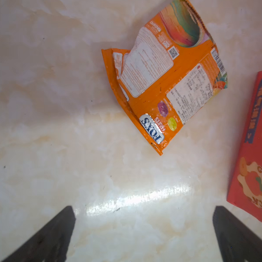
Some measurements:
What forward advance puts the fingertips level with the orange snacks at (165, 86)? Roughly 115 mm.
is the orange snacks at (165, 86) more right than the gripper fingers yes
